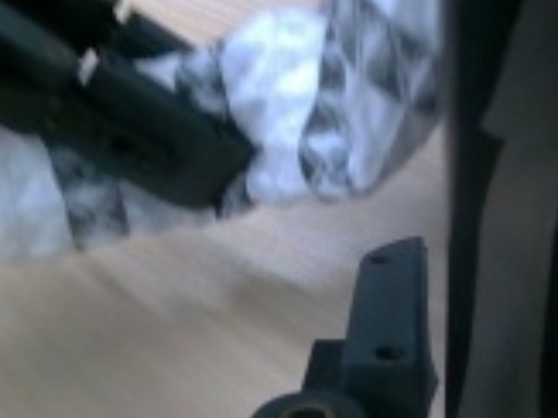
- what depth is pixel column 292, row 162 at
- 16.7 centimeters
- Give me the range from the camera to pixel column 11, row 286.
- 26.9 centimeters
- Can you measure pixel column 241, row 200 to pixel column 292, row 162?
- 2.2 centimeters
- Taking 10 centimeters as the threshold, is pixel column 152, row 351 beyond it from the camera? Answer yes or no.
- yes
